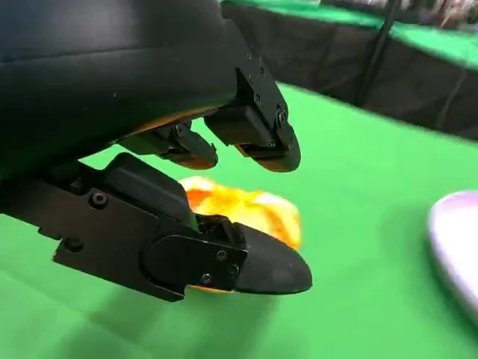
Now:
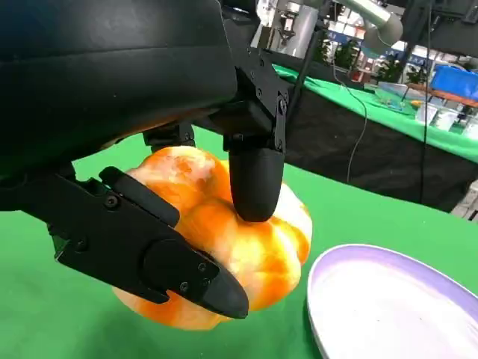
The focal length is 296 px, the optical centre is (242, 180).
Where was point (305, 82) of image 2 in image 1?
[392, 29]
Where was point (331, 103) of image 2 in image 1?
[422, 51]
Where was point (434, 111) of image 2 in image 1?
out of view
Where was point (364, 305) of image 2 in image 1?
out of view
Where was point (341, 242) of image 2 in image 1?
[455, 192]
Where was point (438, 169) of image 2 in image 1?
out of view
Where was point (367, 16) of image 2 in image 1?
out of view
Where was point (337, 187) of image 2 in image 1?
[440, 139]
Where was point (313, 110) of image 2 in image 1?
[400, 61]
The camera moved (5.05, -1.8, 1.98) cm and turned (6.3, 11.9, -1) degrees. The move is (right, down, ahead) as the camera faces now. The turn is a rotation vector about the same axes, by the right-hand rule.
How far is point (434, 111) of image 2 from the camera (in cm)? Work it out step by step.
In image 1: out of view, so can't triangulate
Estimated depth ≈ 87.6 cm
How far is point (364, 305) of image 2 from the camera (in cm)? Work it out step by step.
In image 1: out of view, so can't triangulate
Estimated depth ≈ 26.3 cm
